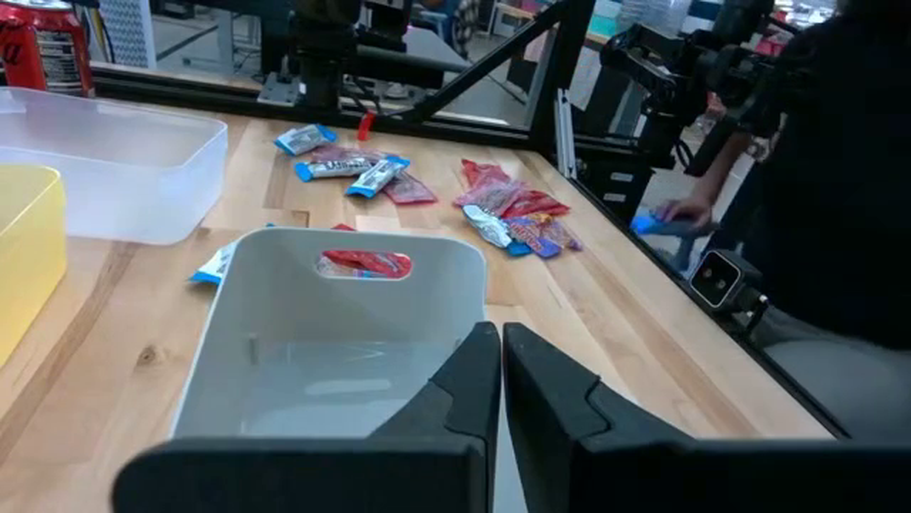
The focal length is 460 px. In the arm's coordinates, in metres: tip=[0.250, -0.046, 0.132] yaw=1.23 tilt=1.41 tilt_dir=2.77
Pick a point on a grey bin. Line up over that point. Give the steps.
Grey bin: at (342, 342)
Spot straight below the gripper: below the image
Gap right in the image ≈ -0.061 m
Gap up in the image ≈ 0.147 m
Image right, in the arm's axes = (cos(yaw), sin(yaw)) = (cos(1.23), sin(1.23)) = (0.334, 0.942)
Image up, in the arm's axes = (-sin(yaw), cos(yaw)) = (-0.942, 0.334)
Move = gap right × image right + gap up × image up = -0.061 × (0.334, 0.942) + 0.147 × (-0.942, 0.334) = (-0.159, -0.008) m
Goal = tip + move = (0.250, -0.046) + (-0.159, -0.008) = (0.091, -0.054) m
Distance to move = √((-0.159)² + (-0.008)²) = 0.159 m
Lined up to begin with (within 0.02 m)? 0.159 ≥ 0.02, so no
